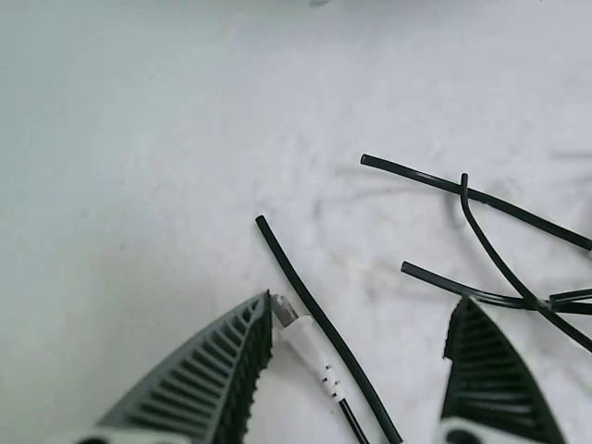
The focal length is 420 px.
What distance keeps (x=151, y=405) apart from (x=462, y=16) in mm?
320

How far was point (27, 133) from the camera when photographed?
289 mm

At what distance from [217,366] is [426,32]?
0.284 m

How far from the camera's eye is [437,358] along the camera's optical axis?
18.7cm

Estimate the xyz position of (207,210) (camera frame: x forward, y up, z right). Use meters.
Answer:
(0.241, 0.008, -0.051)

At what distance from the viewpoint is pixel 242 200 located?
0.242 metres

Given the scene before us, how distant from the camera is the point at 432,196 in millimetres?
228

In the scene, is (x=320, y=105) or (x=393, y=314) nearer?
(x=393, y=314)

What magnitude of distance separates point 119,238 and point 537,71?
27.4 centimetres

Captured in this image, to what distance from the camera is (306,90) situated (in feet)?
0.917

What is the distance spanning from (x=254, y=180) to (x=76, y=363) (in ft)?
0.434

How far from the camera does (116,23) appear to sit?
0.342 metres

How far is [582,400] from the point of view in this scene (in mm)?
172

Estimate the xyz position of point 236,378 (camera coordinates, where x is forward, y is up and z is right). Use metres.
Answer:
(0.090, -0.033, -0.013)

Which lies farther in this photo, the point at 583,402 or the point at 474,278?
the point at 474,278

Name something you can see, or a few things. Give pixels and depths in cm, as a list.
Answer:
- tabletop [140, 139]: 27.4 cm

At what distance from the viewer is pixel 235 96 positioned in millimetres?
284

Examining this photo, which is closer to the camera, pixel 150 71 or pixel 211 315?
pixel 211 315
